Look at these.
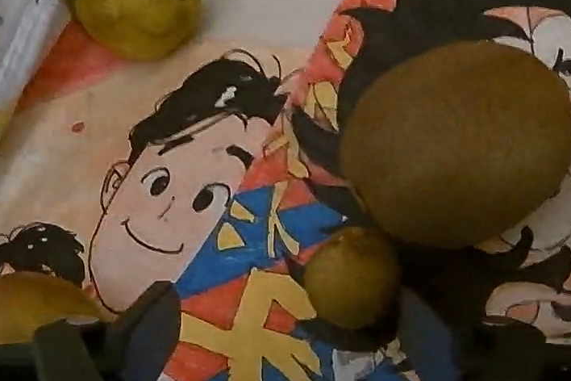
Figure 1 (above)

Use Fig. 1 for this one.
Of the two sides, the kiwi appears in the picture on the right.
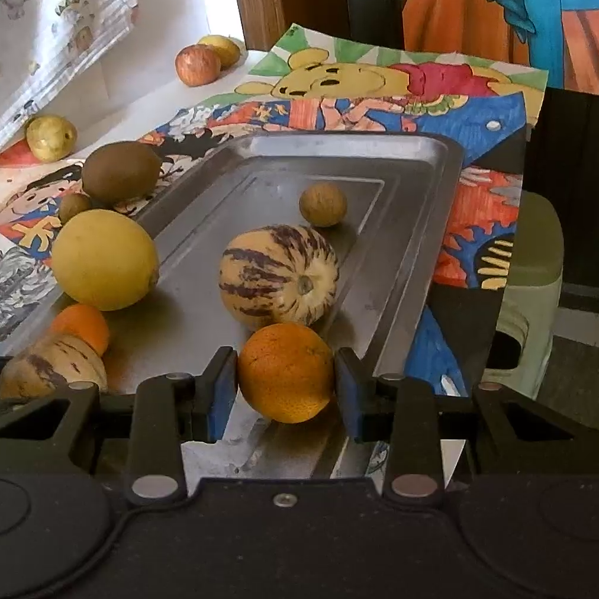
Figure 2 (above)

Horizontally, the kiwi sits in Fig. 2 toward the left.
